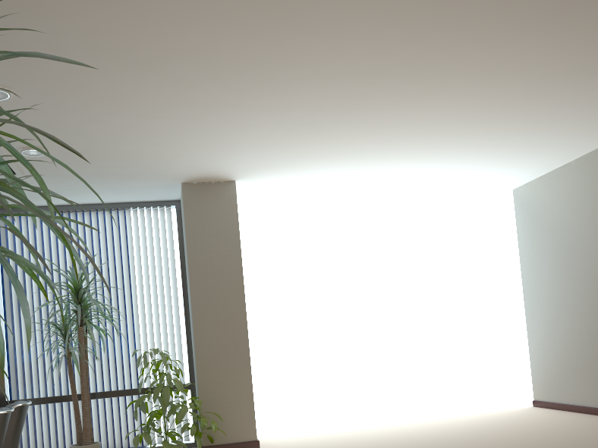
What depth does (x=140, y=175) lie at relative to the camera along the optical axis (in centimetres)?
713

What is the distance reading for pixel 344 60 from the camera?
4.77 meters

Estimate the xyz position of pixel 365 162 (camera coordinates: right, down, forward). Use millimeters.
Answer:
(720, -654, 7421)

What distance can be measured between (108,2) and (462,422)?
20.8ft

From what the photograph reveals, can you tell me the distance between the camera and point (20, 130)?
5539mm

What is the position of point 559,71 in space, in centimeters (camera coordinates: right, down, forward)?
(199, -115, 533)

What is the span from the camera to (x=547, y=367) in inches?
342

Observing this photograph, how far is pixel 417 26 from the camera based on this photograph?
14.3 feet

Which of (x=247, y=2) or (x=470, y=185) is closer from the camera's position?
(x=247, y=2)

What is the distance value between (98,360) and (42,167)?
2554 mm

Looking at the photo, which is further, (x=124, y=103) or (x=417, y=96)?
(x=417, y=96)

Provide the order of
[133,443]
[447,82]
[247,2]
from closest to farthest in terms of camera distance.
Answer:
[247,2], [447,82], [133,443]

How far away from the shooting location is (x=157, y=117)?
18.1 ft

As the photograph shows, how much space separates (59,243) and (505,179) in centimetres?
566

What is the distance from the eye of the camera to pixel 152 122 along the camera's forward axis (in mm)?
5623

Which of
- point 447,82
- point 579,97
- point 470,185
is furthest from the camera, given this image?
point 470,185

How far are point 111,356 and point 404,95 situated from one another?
4.73 m

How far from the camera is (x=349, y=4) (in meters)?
4.03

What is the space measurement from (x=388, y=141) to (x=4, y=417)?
4.24 meters

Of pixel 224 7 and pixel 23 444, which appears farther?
pixel 23 444

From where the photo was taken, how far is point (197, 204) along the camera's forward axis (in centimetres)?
756

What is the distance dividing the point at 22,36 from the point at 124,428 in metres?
5.19

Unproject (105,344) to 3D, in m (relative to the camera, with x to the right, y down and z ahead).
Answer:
(-2.33, 1.45, 7.96)
